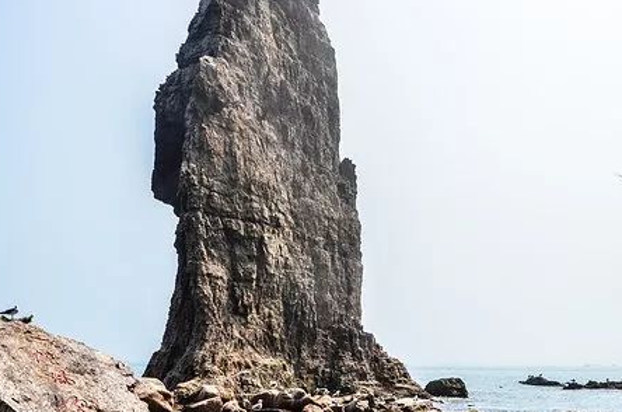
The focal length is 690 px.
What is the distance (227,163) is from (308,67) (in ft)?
68.1

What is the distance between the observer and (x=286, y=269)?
5621 cm

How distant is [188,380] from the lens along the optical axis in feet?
143

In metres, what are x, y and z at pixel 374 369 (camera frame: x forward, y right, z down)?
(69.20, 6.28, 16.19)

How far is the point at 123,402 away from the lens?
21.5 meters

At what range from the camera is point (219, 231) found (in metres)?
49.8

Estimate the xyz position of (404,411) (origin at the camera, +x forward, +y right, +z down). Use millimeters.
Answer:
(41567, 5513, 12202)

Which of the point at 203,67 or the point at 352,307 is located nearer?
the point at 203,67

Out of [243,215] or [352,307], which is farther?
[352,307]

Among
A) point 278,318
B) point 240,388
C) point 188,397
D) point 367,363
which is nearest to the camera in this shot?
point 188,397

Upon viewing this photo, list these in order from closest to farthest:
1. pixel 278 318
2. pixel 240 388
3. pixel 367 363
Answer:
pixel 240 388 < pixel 278 318 < pixel 367 363

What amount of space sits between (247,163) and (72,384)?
34.2 meters

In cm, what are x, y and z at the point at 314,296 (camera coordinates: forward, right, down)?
(5921, 27, 770)

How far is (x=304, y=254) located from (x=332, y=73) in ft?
70.7

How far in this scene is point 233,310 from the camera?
49787 millimetres

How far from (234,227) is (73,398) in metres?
31.8

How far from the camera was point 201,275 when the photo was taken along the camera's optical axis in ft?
155

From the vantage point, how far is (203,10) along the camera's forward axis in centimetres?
6081

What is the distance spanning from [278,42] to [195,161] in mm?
20150

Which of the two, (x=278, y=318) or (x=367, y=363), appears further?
(x=367, y=363)

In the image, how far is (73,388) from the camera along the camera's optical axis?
20143mm

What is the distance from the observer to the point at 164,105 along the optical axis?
59.6 metres

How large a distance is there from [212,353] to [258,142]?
721 inches
